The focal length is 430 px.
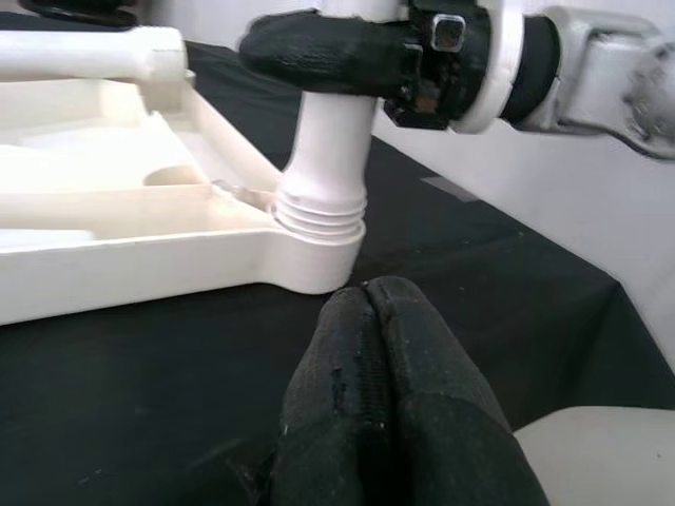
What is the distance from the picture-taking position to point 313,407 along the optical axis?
0.06 m

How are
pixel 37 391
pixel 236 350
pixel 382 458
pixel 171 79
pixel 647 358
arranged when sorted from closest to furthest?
pixel 382 458
pixel 37 391
pixel 236 350
pixel 647 358
pixel 171 79

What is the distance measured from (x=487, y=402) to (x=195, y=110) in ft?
1.45

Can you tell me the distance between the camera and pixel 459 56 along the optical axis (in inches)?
7.21

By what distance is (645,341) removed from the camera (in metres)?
0.34

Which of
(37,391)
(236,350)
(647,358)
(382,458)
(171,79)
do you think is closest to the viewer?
(382,458)

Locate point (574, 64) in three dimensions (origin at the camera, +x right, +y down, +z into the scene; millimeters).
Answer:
(106, -87, 191)

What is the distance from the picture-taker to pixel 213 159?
401mm

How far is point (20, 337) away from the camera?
0.648 feet

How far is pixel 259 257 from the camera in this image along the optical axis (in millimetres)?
246

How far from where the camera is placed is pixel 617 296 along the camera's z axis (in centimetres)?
35.2

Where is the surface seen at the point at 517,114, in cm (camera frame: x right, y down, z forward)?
(8.7, -7.0, 20.8)

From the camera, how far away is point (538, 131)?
0.714 feet

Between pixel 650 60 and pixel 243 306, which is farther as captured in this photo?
pixel 243 306

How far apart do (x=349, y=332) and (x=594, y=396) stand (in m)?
0.36

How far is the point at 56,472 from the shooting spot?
0.15 m

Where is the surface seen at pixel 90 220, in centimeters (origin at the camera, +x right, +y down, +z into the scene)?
(-13.6, -2.1, 23.6)

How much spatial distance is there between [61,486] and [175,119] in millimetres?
376

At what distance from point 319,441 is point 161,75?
0.45 metres

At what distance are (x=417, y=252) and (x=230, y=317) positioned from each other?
0.537ft

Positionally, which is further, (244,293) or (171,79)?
(171,79)

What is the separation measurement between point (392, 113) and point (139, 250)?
143mm

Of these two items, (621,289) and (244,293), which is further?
(621,289)
